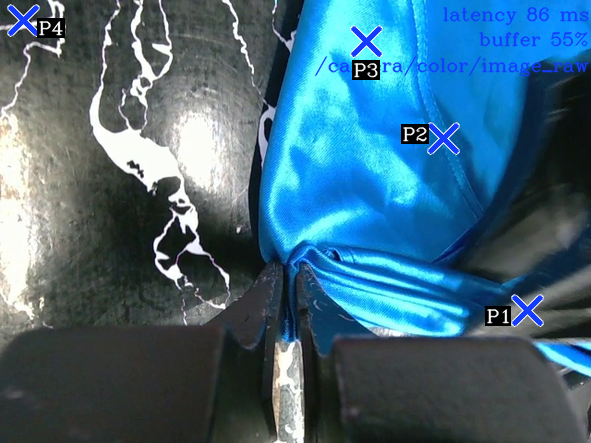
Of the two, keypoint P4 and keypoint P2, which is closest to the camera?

keypoint P4

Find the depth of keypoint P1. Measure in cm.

14.8

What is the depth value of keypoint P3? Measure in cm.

14.1

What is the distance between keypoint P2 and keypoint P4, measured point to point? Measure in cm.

16.3

